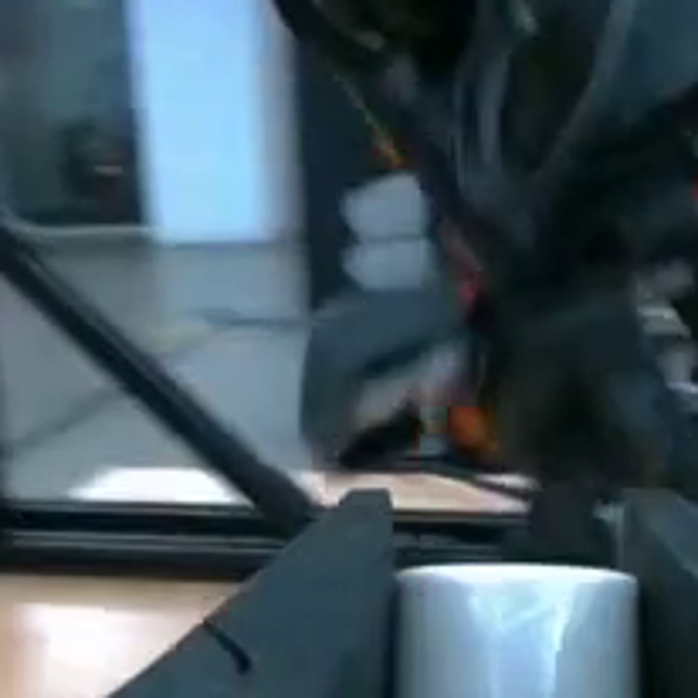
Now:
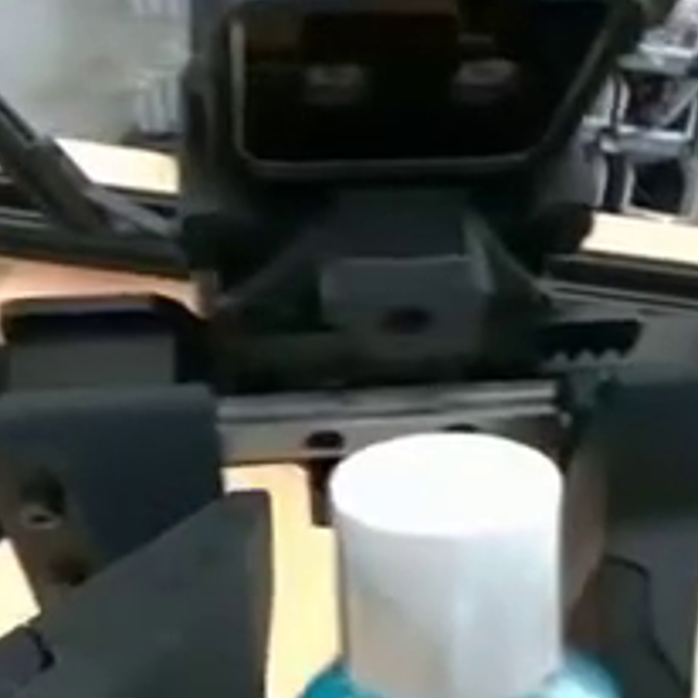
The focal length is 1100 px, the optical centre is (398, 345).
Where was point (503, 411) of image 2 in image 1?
hidden
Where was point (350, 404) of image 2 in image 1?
hidden
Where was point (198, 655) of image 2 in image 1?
on the gripper
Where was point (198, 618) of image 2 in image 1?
on the gripper
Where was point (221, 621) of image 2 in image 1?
on the gripper
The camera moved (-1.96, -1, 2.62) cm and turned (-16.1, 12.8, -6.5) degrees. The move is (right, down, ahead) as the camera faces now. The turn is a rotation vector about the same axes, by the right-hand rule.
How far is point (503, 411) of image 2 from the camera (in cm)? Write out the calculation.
In image 1: hidden, so can't triangulate
Depth by eye ≈ 16.3 cm
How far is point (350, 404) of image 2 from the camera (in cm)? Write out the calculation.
In image 1: hidden, so can't triangulate
Depth by eye ≈ 16.0 cm
